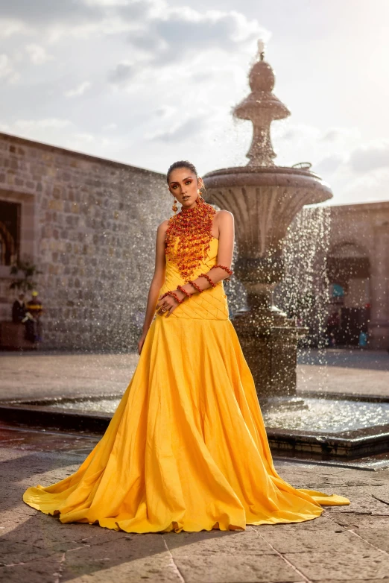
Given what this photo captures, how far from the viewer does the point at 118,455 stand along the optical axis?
353 cm

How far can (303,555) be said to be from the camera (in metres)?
2.91

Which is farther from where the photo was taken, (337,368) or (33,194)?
(33,194)

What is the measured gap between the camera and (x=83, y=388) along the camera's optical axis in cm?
966

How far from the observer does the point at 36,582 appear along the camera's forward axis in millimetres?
2588

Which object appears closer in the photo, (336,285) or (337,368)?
(337,368)

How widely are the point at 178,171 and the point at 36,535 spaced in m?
1.64

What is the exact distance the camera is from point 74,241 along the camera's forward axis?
2094cm

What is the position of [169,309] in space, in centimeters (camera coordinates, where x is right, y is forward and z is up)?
(-11, 364, -8)

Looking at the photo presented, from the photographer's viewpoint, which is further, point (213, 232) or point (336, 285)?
point (336, 285)

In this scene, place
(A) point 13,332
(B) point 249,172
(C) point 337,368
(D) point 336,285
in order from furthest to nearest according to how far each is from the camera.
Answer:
1. (D) point 336,285
2. (A) point 13,332
3. (C) point 337,368
4. (B) point 249,172

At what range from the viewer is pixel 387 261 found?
25.6 metres

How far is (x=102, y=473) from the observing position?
3.58 metres

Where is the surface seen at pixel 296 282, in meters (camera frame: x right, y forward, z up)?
(3.53, 28.42, 0.32)

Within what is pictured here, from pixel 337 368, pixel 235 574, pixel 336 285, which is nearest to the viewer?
pixel 235 574

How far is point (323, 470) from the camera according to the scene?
474 cm

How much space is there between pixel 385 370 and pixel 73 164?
404 inches

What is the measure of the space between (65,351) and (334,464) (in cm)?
1481

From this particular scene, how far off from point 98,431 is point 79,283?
14825 mm

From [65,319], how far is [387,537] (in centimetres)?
1794

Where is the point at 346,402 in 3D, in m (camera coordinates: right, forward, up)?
(1.57, 8.55, -1.15)

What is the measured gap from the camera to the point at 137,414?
3562 mm

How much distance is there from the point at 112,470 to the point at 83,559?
0.66 m
